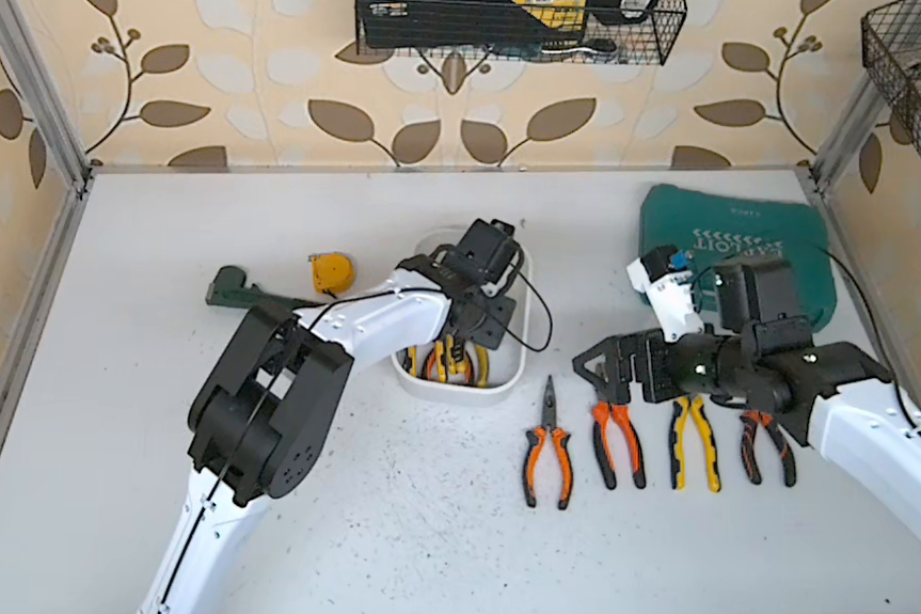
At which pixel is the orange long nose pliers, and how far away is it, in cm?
(537, 435), 93.5 cm
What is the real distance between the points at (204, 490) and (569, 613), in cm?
44.9
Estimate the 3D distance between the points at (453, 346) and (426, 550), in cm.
24.5
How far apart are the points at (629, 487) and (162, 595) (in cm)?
53.3
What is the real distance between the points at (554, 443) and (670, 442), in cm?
13.9
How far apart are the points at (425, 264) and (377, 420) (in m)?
0.27
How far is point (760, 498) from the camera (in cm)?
90.2
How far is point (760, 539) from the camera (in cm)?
87.4
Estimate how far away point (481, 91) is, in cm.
114.8
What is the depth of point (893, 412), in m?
0.55
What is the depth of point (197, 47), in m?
1.09
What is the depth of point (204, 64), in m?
1.11
